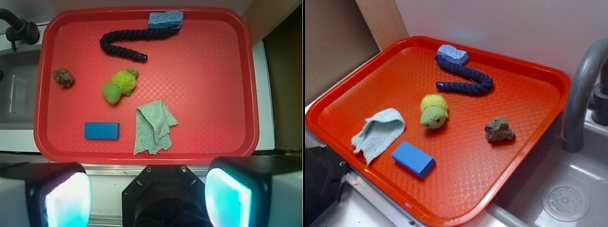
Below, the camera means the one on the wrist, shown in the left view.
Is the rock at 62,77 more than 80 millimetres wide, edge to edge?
No
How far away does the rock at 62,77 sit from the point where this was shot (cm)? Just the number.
28.4
